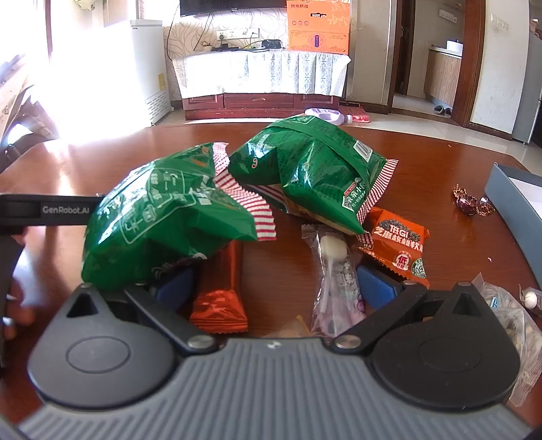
What's the range from the camera to the spot at x=167, y=57? [m]

1.74

Which is the closer of the two, the spot at x=432, y=114 or the orange box at x=318, y=28?

orange box at x=318, y=28

I'd like the distance from the camera to the spot at x=217, y=83. [m]

1.58

I'd like the distance from the camera to the spot at x=242, y=92. [m]

1.63

Where along the depth axis is the spot at x=294, y=93, counting from the camera? [m]

1.60

depth from camera for the spot at x=433, y=261
[m]

0.16

Is it more than 3.6 meters from the camera to the spot at x=267, y=77?

Nope

